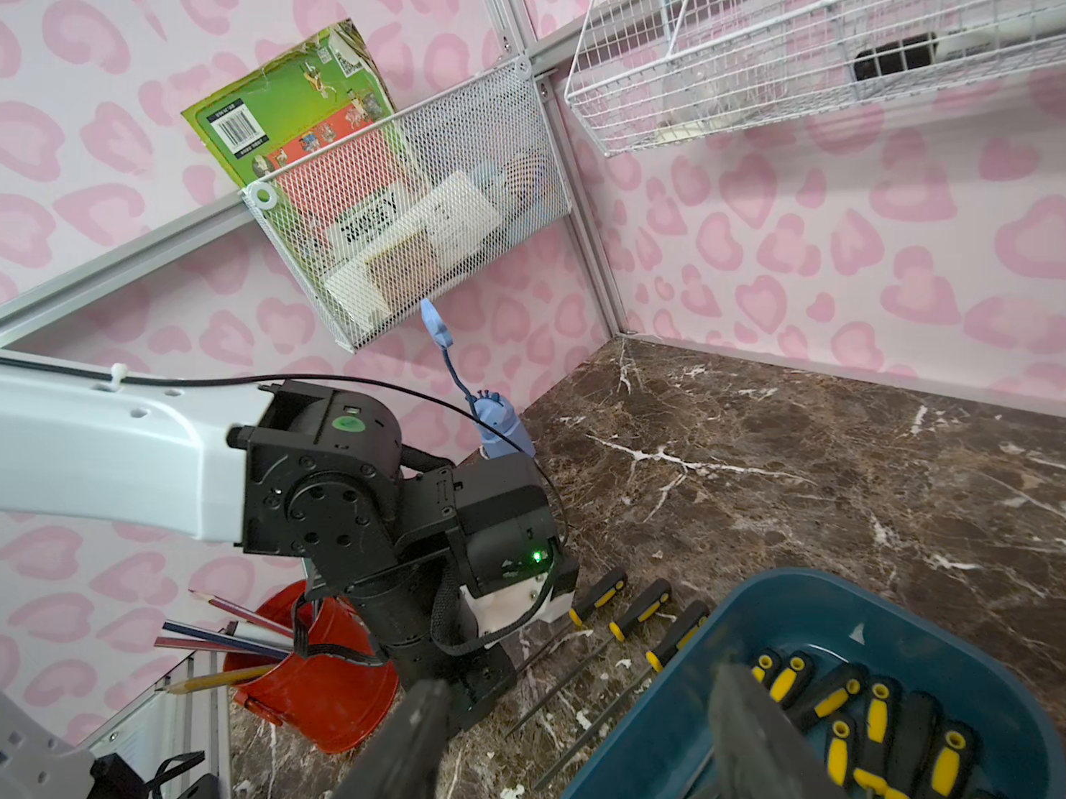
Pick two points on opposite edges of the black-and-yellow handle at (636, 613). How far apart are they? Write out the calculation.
True size ≈ 6.1 cm
Endpoints: (613, 634), (668, 584)
Size in pixels = √((668 - 613)² + (634 - 584)²) = 74 px
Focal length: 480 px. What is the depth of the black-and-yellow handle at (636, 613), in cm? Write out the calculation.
Distance from the camera = focal length × true size / size in pixels = 480 × 6.1 / 74 = 39.6 cm
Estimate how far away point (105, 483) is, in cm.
20.1
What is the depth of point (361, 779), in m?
0.072
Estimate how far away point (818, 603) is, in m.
0.320
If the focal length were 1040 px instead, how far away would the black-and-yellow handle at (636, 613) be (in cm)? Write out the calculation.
Distance from the camera = focal length × true size / size in pixels = 1040 × 6.1 / 74 = 85.7 cm
